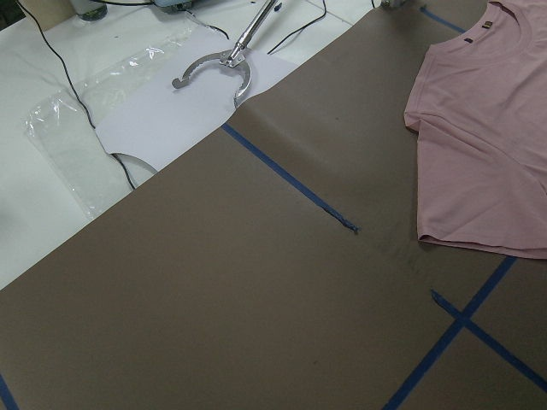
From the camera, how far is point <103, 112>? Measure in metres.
0.756 metres or so.
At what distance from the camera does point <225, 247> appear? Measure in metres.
Point <225, 247> sits about 0.487 metres away.
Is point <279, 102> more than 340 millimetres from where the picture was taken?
yes
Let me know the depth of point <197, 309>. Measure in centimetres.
It's 45.0 centimetres away.
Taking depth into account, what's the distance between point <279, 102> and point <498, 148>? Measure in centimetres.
They're about 30.9 centimetres apart.
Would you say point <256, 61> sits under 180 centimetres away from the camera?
yes
